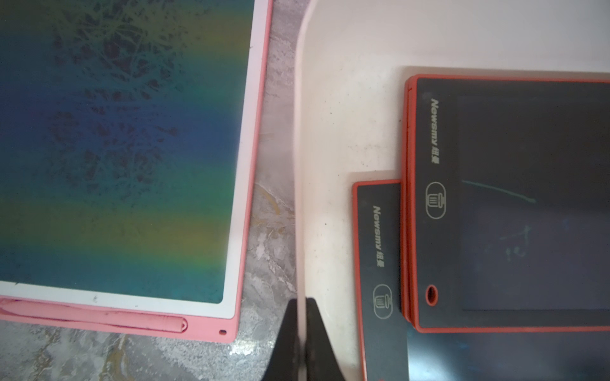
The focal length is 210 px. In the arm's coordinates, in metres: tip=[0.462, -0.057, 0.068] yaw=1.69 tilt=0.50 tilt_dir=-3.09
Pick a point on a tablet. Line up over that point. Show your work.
Tablet: pixel (505, 207)
Spot straight below the gripper: (300, 269)
Error right in the image ≈ 0.128 m
Error up in the image ≈ 0.040 m
Image right, in the arm's axes = (cos(yaw), sin(yaw)) = (cos(1.69), sin(1.69)) = (-0.119, 0.993)
Image up, in the arm's axes = (-sin(yaw), cos(yaw)) = (-0.993, -0.119)
Move = error right × image right + error up × image up = 0.128 × (-0.119, 0.993) + 0.040 × (-0.993, -0.119) = (-0.055, 0.122) m
Target = tip + move = (0.462, -0.057) + (-0.055, 0.122) = (0.407, 0.065) m
Length of the move = √((-0.055)² + 0.122²) = 0.134 m
Lined up already (within 0.02 m)? 0.134 ≥ 0.02, so no
